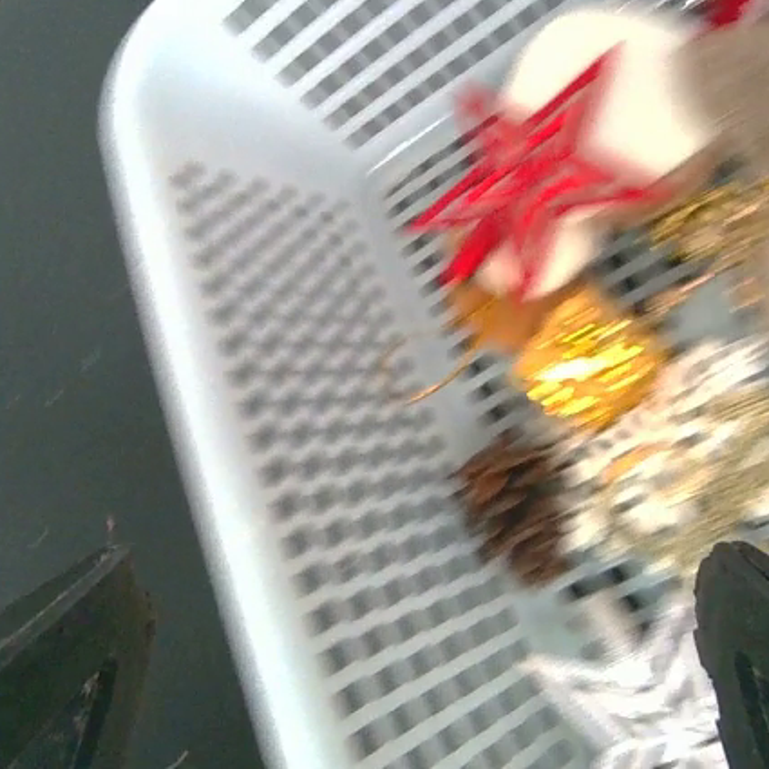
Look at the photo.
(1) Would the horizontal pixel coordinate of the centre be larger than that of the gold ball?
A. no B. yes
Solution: A.
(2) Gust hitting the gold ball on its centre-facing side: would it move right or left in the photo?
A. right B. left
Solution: A.
